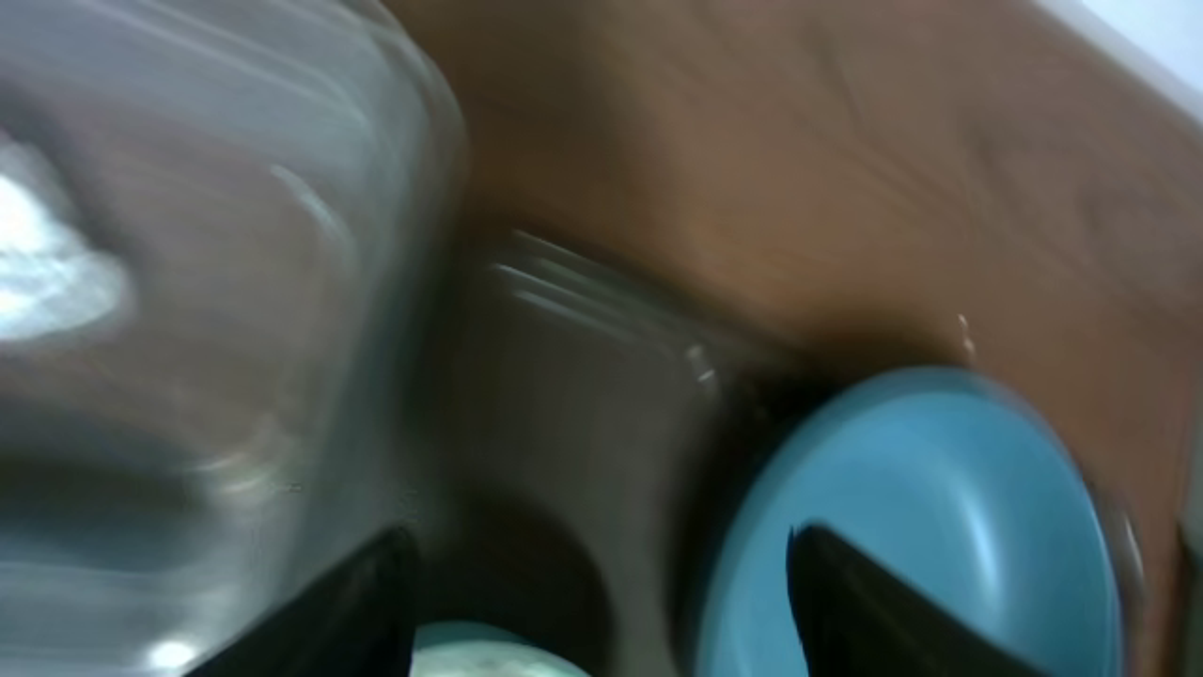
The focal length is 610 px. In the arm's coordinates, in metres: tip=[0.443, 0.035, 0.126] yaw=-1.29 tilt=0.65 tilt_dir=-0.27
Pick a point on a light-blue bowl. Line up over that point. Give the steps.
Light-blue bowl: pixel (925, 467)
Spot straight below the gripper: (464, 462)
Gap right in the image ~ 0.207 m
Gap up in the image ~ -0.008 m
Image right, in the arm's axes = (cos(yaw), sin(yaw)) = (cos(-1.29), sin(-1.29)) = (0.277, -0.961)
Image up, in the arm's axes = (-sin(yaw), cos(yaw)) = (0.961, 0.277)
Move = gap right * image right + gap up * image up = 0.207 * (0.277, -0.961) + (-0.008) * (0.961, 0.277) = (0.050, -0.201) m
Target = tip + move = (0.443, 0.035) + (0.050, -0.201) = (0.493, -0.166) m
Distance to move = sqrt(0.050**2 + (-0.201)**2) = 0.207 m
Lined up before moving (within 0.02 m)? 0.207 >= 0.02, so no
